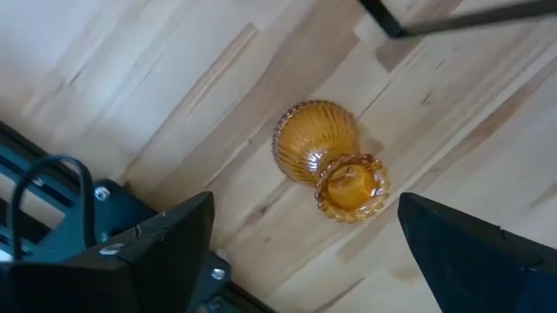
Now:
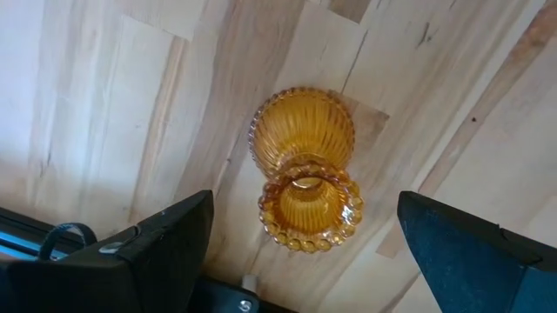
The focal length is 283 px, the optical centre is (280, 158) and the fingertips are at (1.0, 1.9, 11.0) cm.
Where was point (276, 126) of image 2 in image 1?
[306, 125]
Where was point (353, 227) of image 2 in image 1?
[383, 201]
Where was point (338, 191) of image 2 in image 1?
[371, 177]
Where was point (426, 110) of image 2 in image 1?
[410, 152]
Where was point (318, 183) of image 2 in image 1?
[356, 172]
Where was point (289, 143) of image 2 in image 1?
[318, 140]
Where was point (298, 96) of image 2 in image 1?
[329, 107]
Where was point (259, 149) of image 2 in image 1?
[284, 139]
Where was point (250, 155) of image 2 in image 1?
[270, 141]
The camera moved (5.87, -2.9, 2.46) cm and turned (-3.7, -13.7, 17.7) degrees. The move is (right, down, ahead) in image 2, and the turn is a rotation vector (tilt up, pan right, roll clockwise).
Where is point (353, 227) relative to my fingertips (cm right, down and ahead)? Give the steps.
In image 1: (383, 201)
Lens distortion: small
Corrected for the turn = (383, 201) rotated by (3.7, 13.7, -17.7) degrees = (474, 138)
Shift in x = 474 - 353 = 121 px
Pixels from centre = 474 - 280 = 194 px
Depth = (focal length * move right - pixels from centre * move ahead) / shift = (283 * 5.87 - 194 * 2.46) / 121 = (1661.21 - 477.24) / 121 = 1183.97 / 121 = 9.8 cm
Right of the camera = (x - centre x) * depth / focal length = (353 - 280) * 9.8 / 283 = 2.5 cm
Down from the camera = (y - centre y) * depth / focal length = (227 - 158) * 9.8 / 283 = 2.4 cm
Offset = (right, down, depth) - fingertips = (2.5, 2.4, 9.8) - (1.0, 1.9, 11.0) = (1.5, 0.5, -1.2) cm
Between the fingers? yes
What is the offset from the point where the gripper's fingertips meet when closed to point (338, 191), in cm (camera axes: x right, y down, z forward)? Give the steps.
In image 1: (371, 177)
Lens distortion: small
Corrected for the turn = (371, 177) rotated by (3.7, 13.7, -17.7) degrees = (451, 117)
Shift in x = 451 - 338 = 113 px
Pixels from centre = 451 - 280 = 171 px
Depth = (focal length * move right - pixels from centre * move ahead) / shift = (283 * 5.87 - 171 * 2.46) / 113 = (1661.21 - 420.66) / 113 = 1240.55 / 113 = 11.0 cm
Right of the camera = (x - centre x) * depth / focal length = (338 - 280) * 11.0 / 283 = 2.3 cm
Down from the camera = (y - centre y) * depth / focal length = (191 - 158) * 11.0 / 283 = 1.3 cm
Offset = (right, down, depth) - fingertips = (2.3, 1.3, 11.0) - (1.0, 1.9, 11.0) = (1.3, -0.6, 0.0) cm
Between the fingers? yes
